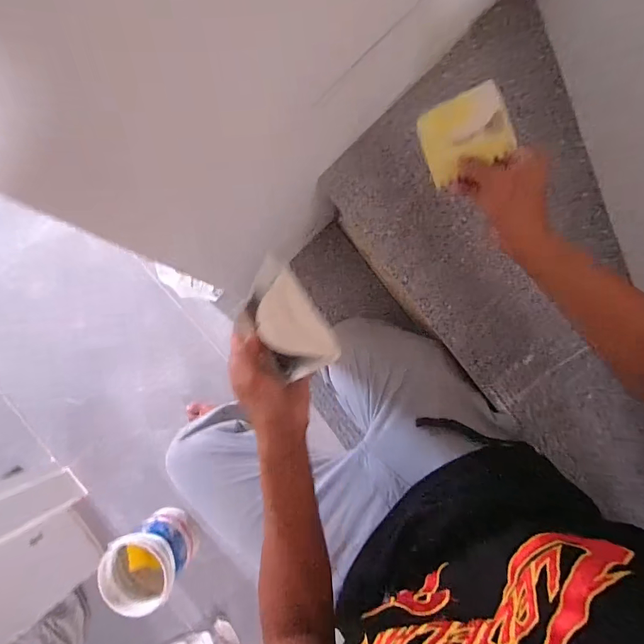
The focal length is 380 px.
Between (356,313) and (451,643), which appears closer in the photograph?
(451,643)

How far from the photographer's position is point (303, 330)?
322 millimetres

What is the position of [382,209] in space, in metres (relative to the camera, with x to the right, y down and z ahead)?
(0.087, -0.162, 0.568)

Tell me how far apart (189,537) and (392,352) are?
823 millimetres

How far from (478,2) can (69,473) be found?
1.395 meters

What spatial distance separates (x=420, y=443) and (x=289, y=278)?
0.316 m

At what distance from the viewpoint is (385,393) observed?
574 mm

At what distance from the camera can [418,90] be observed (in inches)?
22.38

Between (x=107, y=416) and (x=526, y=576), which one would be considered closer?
(x=526, y=576)

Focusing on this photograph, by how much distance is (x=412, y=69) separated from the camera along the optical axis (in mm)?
547

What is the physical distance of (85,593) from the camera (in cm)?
108.4

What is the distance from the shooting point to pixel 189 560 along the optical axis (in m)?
0.997

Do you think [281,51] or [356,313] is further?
[356,313]

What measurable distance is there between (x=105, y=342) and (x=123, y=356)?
81mm

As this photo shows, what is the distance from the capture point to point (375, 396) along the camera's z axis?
1.914ft

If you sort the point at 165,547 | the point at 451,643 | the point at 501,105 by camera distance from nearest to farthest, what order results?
the point at 451,643 → the point at 501,105 → the point at 165,547

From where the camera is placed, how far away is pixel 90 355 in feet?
3.827

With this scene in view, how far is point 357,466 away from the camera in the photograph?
52.6cm

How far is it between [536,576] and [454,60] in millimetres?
637

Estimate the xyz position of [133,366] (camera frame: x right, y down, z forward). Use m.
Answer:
(-0.577, 0.138, 1.149)

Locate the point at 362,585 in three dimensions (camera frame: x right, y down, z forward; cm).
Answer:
(4.9, 31.7, 44.8)

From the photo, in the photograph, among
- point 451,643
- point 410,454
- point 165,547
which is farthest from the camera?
point 165,547

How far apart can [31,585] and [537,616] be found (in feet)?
4.136
